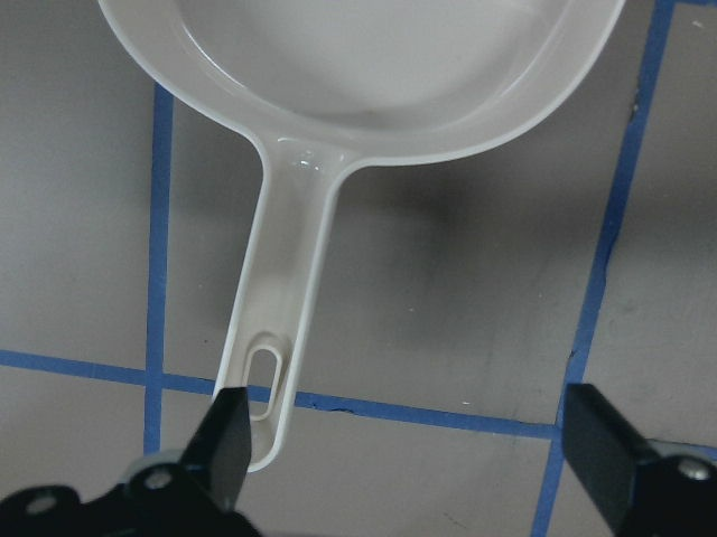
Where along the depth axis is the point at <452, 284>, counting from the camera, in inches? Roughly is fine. Maybe 11 inches.
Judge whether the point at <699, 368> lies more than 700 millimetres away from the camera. No
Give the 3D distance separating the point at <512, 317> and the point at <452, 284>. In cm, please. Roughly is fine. Around 4 centimetres, point to point.
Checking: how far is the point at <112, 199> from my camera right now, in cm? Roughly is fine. Depth: 28 centimetres.
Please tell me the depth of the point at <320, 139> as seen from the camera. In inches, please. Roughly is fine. Estimated at 10 inches.
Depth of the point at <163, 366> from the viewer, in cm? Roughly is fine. Around 30 centimetres.
